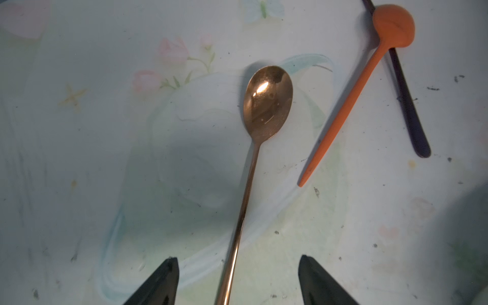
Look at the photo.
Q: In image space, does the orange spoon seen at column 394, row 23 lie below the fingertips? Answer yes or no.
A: No
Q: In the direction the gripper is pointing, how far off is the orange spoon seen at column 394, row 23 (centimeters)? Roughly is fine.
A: 12
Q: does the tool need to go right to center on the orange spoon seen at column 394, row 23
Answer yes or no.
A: Yes
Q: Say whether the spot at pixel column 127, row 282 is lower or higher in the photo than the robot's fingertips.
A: Lower
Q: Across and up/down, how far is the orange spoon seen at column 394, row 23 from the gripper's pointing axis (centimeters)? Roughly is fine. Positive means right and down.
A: [13, -12]
